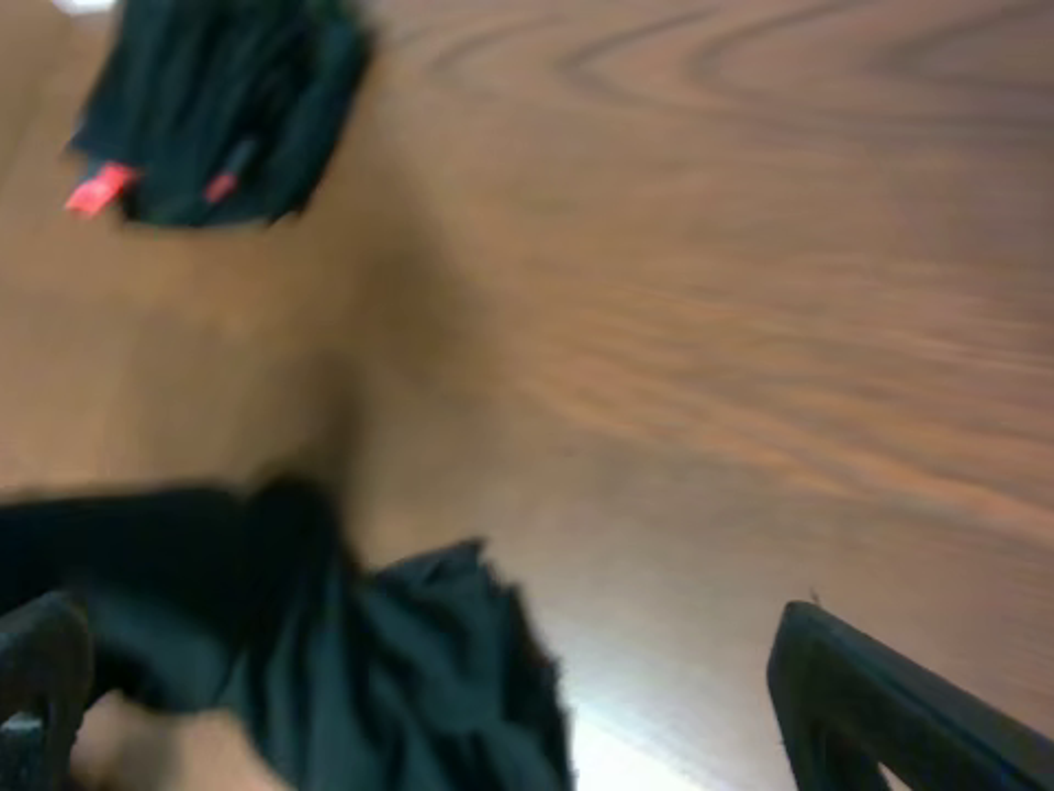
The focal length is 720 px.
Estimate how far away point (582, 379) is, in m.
0.441
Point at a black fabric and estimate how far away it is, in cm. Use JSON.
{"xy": [231, 73], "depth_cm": 55.5}
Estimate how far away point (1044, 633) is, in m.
0.306
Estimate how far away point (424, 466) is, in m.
0.480
